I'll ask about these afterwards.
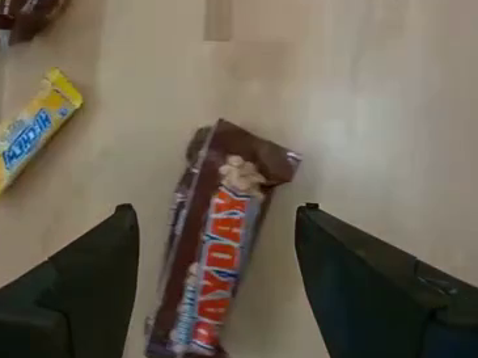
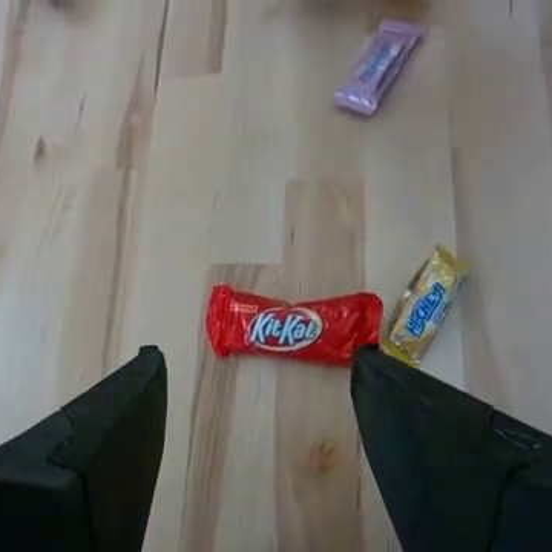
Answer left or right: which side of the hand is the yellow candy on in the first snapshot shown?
left
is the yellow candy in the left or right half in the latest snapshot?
right
